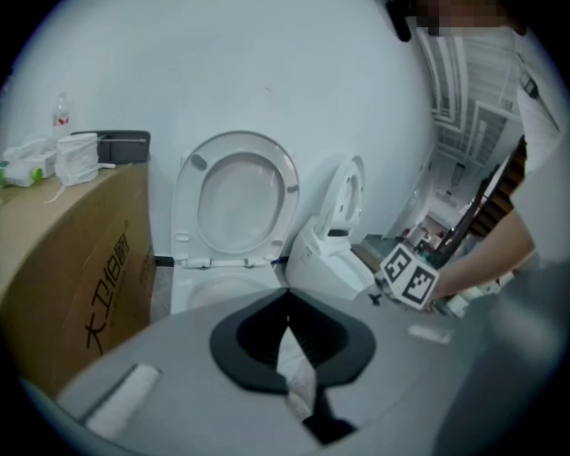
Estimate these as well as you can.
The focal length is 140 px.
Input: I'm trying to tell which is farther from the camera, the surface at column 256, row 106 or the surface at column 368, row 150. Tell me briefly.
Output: The surface at column 368, row 150, I'd say.
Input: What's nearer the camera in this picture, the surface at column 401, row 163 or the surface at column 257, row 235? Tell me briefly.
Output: The surface at column 257, row 235, it seems.
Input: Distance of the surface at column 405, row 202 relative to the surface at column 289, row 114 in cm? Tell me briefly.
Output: Just about 259.8 cm.
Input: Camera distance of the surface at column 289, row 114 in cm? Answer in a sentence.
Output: The camera is 53.6 cm from the surface at column 289, row 114.
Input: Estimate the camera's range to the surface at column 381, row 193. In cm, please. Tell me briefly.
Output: Estimated at 135.2 cm.
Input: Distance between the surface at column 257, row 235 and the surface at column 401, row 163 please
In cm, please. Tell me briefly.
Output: Roughly 188.0 cm.
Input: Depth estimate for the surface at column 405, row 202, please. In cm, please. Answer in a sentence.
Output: I'd estimate 197.4 cm.
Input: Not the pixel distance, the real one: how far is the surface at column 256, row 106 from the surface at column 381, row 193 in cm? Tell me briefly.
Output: ~152.1 cm
